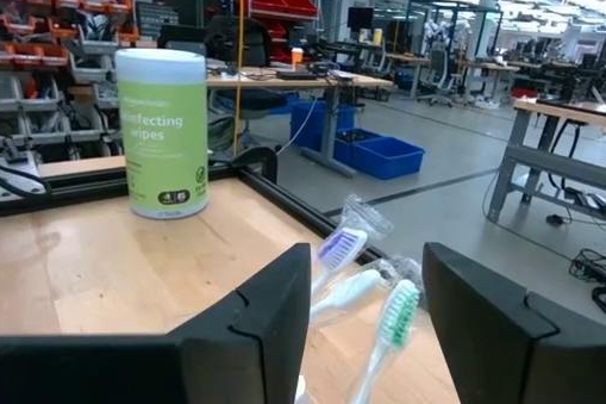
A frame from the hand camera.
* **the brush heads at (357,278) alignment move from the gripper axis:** right 0.005 m / down 0.060 m
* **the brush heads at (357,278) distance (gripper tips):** 0.101 m
